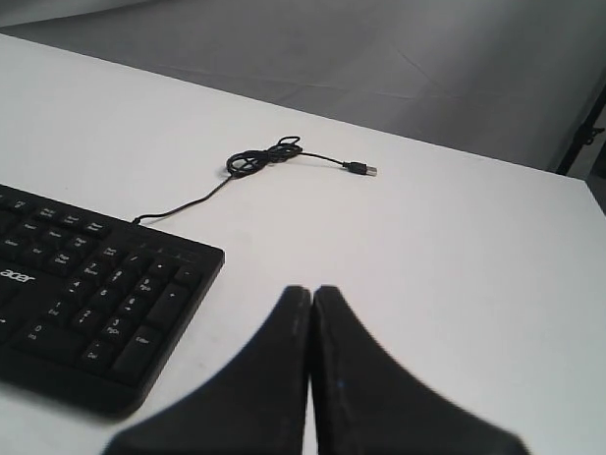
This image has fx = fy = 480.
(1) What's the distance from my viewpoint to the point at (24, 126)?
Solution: 480 mm
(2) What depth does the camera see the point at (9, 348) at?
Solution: 263 mm
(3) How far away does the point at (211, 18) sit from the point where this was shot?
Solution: 938 mm
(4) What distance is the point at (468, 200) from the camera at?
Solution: 527 mm
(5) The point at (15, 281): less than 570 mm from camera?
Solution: yes
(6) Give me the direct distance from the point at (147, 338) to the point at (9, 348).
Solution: 70 mm
